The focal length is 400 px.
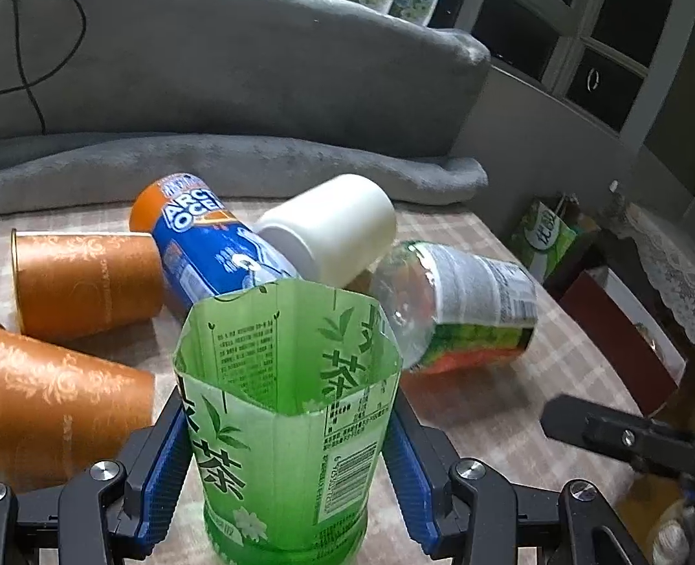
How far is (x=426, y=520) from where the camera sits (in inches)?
2.84

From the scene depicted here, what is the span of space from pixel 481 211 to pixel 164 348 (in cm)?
58.2

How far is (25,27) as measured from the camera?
7.16 inches

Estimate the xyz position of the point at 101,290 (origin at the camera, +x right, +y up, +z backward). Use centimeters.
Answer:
(-12.4, -0.4, -17.5)

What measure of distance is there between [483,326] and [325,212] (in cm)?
12.2

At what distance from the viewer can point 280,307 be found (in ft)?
0.419

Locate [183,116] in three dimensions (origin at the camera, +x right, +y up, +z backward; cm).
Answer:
(-14.4, 15.3, -31.7)

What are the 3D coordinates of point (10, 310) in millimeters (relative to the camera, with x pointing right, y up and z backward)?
(-214, -18, -188)

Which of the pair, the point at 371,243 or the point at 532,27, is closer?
the point at 371,243

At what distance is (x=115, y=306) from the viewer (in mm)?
184

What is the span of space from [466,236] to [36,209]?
439 millimetres

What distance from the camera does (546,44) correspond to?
146.0cm

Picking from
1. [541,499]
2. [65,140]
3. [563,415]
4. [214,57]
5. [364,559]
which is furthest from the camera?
[214,57]

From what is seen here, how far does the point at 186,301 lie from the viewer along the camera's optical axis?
0.687 ft

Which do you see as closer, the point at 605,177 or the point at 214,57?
the point at 214,57

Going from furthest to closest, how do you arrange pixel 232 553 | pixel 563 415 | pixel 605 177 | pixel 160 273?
1. pixel 605 177
2. pixel 160 273
3. pixel 563 415
4. pixel 232 553

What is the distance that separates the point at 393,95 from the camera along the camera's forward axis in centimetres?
41.3

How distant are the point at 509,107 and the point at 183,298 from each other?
1.726 feet

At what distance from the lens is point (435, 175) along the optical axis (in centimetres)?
44.8

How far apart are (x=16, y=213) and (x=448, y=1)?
1.485 meters

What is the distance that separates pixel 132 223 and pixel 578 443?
276 mm

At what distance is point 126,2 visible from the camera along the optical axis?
0.721ft

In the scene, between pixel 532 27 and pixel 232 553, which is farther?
pixel 532 27
